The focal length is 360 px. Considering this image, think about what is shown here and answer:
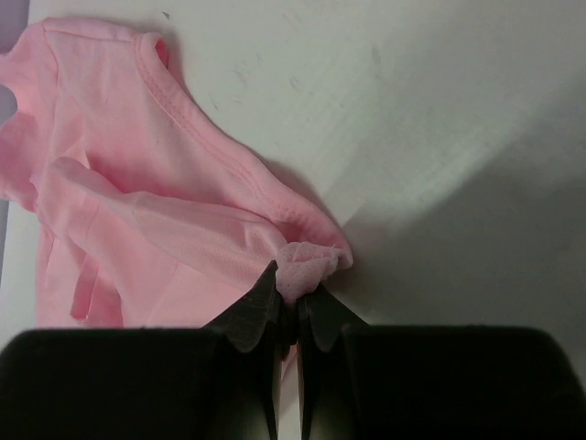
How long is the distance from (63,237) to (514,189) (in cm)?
33.0

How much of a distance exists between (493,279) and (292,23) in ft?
0.379

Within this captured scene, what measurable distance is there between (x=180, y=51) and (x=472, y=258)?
16.6 centimetres

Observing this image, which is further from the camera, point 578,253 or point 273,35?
point 273,35

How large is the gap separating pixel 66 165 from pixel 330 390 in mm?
300

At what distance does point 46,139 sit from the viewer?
12.11 inches

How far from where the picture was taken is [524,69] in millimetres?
95

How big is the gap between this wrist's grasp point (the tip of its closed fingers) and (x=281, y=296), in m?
0.039

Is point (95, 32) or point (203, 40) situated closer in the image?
point (203, 40)

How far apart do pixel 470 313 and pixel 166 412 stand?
0.110 meters

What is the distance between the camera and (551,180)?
96mm

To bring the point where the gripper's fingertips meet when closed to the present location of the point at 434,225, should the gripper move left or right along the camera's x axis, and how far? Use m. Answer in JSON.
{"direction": "right", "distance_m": 0.050}

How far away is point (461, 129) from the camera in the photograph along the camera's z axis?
108 mm

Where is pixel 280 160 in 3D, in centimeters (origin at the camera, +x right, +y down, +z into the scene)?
(-0.4, -2.5, 15.4)

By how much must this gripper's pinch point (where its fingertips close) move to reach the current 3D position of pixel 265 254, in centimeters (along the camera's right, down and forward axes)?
(-0.9, -0.3, 1.2)

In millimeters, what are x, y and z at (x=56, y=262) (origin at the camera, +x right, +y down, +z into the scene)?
(-220, 41, 335)

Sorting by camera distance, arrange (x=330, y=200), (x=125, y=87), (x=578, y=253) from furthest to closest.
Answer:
(x=125, y=87)
(x=330, y=200)
(x=578, y=253)

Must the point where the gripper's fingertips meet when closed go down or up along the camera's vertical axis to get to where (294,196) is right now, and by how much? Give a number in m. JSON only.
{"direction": "up", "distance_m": 0.028}

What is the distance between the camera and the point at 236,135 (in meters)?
0.169

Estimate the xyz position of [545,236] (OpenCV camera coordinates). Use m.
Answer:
(0.070, 0.005, 0.099)

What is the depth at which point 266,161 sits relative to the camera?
0.523 feet

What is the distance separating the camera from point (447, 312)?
0.394ft

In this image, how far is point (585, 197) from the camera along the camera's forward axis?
0.301ft

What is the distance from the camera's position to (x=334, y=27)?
128 mm

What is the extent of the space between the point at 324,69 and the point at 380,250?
70 millimetres

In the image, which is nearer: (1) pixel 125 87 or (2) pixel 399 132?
(2) pixel 399 132

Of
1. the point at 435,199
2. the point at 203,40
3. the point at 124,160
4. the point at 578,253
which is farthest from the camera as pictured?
the point at 124,160
